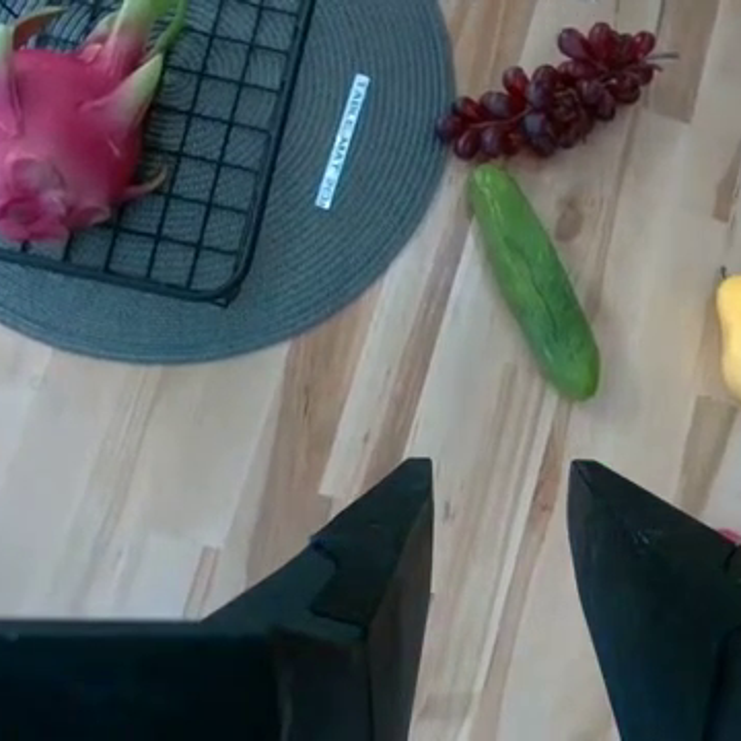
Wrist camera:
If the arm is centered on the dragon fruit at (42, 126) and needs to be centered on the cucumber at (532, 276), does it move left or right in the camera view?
Right.
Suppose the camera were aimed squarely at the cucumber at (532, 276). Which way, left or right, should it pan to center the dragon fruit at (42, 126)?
Left.
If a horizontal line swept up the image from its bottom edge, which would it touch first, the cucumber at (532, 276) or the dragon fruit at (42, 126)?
The cucumber.
